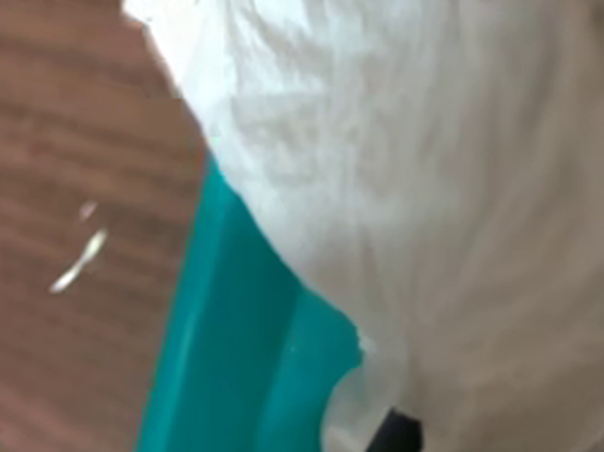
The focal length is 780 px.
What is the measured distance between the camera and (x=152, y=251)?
0.501 ft

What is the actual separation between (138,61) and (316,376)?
2.51 inches

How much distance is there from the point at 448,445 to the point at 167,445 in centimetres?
8.0

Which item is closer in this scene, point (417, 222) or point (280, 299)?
point (417, 222)

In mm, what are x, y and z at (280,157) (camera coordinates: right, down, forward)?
(-3, -10, 114)

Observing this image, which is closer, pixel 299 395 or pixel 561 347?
pixel 561 347

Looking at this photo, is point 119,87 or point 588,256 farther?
point 119,87

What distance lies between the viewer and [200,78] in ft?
0.385

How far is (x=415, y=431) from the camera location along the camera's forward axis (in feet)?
0.265

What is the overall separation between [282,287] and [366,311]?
0.033 m

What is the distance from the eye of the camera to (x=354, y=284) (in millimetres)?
110

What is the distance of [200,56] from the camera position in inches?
4.60

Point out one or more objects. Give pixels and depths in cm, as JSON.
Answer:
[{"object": "teal tray", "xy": [198, 412], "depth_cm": 14.6}]

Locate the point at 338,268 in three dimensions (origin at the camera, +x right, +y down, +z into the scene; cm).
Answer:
(0.5, 0.6, 11.1)

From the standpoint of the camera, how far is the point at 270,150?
0.114 m

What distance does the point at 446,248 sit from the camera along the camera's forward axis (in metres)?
0.101

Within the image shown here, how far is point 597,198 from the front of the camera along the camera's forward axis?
0.096m
